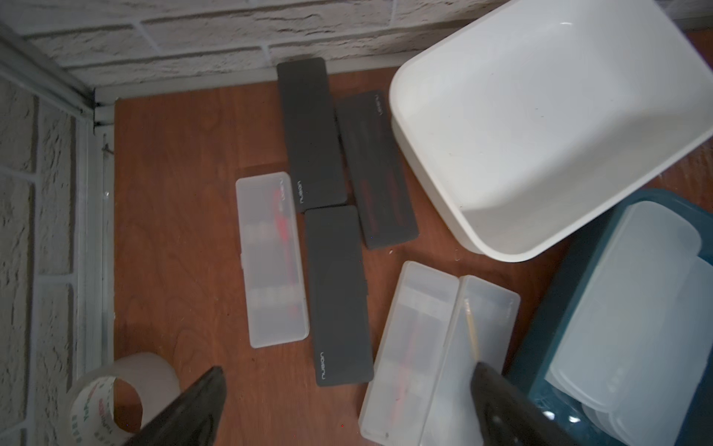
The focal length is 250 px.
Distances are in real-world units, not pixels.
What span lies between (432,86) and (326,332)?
337 mm

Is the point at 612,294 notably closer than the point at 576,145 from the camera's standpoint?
Yes

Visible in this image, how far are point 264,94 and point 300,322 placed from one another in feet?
0.997

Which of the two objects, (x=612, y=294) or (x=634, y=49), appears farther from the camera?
(x=634, y=49)

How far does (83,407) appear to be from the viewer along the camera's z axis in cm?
27.6

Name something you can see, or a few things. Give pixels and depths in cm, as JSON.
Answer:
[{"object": "back wall", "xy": [231, 35], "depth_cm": 33.7}]

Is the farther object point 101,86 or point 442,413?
point 101,86

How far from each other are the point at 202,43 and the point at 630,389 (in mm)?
653

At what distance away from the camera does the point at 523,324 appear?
32.0 centimetres

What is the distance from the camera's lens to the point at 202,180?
1.127ft

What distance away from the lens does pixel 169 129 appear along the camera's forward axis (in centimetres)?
35.5

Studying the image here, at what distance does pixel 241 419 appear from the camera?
307 mm

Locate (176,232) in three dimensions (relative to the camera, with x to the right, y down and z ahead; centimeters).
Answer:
(-23.3, 0.6, 33.3)

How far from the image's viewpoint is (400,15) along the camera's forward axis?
0.348 metres

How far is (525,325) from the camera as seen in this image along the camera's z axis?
32.0 cm

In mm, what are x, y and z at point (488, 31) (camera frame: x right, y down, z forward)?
(178, -237, 322)

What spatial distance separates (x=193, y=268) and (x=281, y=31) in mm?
322

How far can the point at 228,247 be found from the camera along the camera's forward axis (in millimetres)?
330
